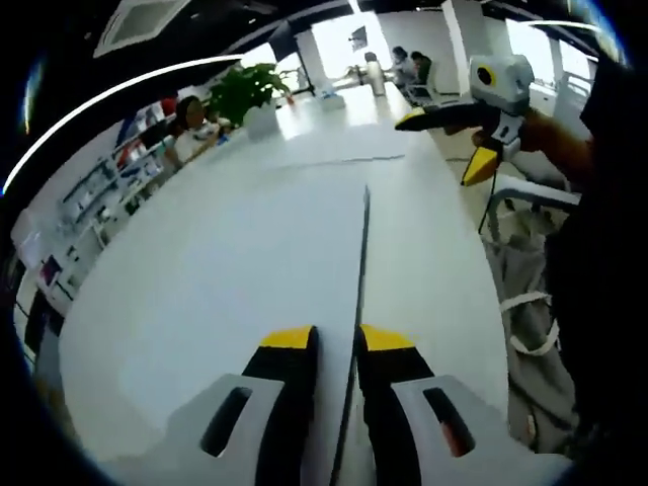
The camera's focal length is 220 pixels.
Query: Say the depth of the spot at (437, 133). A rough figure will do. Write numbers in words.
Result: two hundred forty-seven centimetres
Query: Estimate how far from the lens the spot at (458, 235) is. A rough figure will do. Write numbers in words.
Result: seventeen centimetres
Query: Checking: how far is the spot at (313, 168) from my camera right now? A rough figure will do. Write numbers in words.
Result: thirty-five centimetres
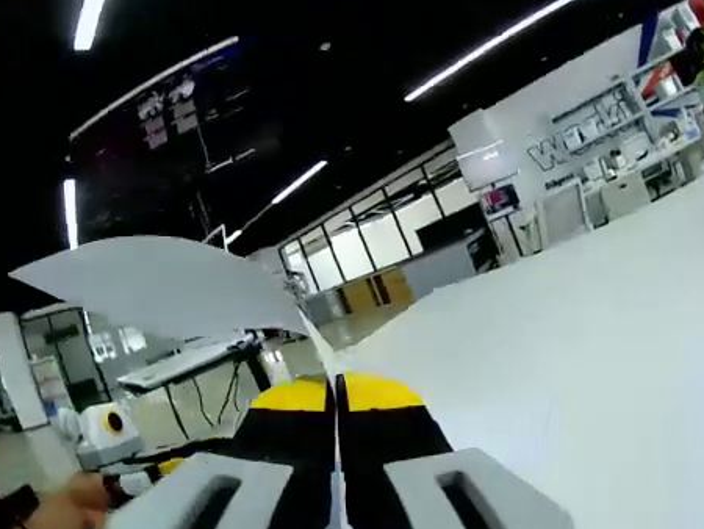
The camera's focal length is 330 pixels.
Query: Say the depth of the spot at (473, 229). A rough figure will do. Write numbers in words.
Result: five hundred thirty-one centimetres
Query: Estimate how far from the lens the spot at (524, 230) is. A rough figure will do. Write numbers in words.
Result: two hundred fifty-nine centimetres
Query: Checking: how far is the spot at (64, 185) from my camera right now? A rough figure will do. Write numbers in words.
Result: two hundred thirty-five centimetres
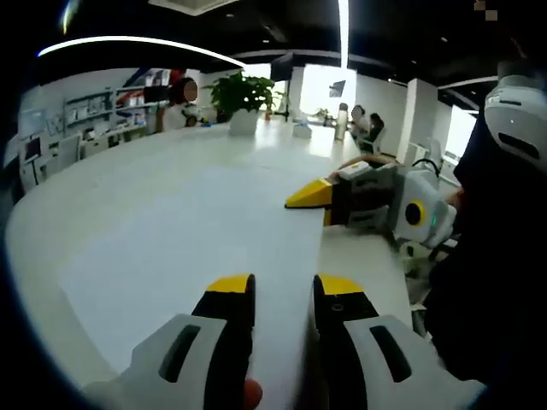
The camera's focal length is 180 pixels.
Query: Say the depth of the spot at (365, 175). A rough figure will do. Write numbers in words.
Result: seventeen centimetres
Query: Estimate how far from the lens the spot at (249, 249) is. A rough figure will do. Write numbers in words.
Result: fifteen centimetres
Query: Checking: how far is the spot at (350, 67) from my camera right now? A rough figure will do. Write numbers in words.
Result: four hundred twenty-seven centimetres
